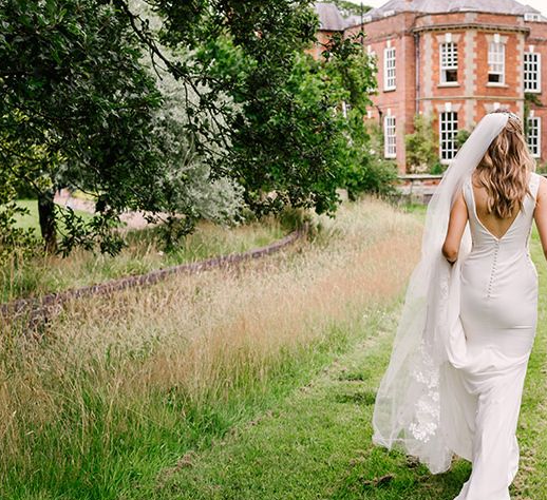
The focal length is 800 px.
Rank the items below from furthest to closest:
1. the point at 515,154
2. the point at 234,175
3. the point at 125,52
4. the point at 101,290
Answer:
the point at 101,290 > the point at 234,175 > the point at 125,52 > the point at 515,154

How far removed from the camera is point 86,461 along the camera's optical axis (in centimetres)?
519

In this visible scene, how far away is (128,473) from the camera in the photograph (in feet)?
17.0

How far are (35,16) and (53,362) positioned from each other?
3.03m

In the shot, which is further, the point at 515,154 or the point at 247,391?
the point at 247,391

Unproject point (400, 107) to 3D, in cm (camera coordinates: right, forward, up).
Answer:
(682, 4223, 766)

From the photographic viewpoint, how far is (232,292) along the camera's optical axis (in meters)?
9.12

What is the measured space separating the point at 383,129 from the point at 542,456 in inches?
1561

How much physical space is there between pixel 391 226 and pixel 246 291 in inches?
383

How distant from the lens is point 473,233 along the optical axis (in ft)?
15.4

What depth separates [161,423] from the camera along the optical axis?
5803mm

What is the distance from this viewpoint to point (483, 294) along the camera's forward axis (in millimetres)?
4684

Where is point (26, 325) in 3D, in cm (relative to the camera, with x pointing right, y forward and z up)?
(-226, 746, -69)

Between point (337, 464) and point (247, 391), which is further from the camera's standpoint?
point (247, 391)

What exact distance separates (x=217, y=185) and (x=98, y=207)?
872cm

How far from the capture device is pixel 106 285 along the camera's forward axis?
998 centimetres

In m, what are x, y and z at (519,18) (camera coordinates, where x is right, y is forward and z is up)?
(12.89, 40.92, 12.16)

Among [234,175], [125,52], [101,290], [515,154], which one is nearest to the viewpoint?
[515,154]

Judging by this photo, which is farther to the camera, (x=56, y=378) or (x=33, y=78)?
(x=56, y=378)

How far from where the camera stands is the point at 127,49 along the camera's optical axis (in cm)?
602

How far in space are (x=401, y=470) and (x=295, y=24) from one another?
13.5 ft

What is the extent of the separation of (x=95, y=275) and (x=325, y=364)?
15.3ft

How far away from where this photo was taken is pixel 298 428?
6089 mm
